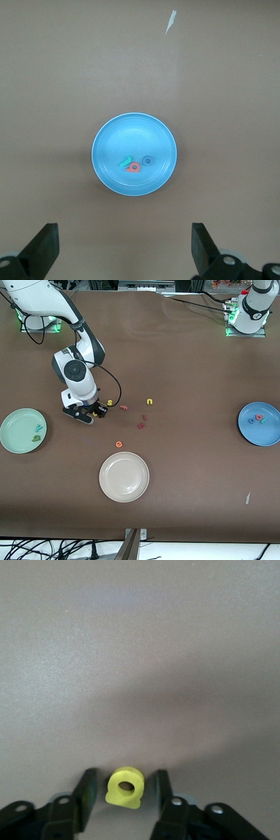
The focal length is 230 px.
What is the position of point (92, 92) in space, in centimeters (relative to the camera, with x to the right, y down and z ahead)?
(-11.0, -10.8, 51.9)

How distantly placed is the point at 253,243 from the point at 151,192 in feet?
1.08

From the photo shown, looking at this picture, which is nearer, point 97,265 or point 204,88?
point 204,88

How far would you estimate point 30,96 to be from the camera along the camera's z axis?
510 millimetres

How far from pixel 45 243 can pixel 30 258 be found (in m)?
0.01

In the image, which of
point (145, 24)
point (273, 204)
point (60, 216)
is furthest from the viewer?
point (273, 204)

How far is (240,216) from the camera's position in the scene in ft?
1.94

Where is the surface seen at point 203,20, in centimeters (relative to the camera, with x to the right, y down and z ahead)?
(14.6, -27.3, 51.5)

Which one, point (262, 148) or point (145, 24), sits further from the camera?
point (262, 148)

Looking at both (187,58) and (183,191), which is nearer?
(187,58)

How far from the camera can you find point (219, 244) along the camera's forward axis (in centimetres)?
59.8

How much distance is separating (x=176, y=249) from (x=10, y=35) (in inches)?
25.57

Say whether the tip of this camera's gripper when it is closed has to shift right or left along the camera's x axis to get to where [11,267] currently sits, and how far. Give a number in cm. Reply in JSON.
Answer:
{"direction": "left", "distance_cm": 4.7}

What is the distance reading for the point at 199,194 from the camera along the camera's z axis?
0.57 meters

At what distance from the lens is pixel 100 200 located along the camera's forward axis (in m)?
0.56

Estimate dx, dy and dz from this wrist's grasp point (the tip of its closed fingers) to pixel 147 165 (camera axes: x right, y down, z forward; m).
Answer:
(0.029, -0.003, 0.383)

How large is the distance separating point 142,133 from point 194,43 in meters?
0.24

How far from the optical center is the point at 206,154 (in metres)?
0.56

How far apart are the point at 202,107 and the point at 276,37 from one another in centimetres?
23.8

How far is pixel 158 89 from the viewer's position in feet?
1.74

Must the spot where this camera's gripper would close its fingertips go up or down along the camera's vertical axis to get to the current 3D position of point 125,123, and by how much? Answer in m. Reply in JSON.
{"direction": "up", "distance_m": 0.103}

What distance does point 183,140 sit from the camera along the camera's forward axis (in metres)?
0.55

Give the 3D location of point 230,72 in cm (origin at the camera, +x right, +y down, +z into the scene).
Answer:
(21.4, -16.0, 53.7)

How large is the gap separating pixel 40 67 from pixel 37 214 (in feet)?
1.14

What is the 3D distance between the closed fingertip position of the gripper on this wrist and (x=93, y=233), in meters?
0.45

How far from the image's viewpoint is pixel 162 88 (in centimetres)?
53.1

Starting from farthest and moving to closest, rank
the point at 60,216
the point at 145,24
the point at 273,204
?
1. the point at 273,204
2. the point at 60,216
3. the point at 145,24
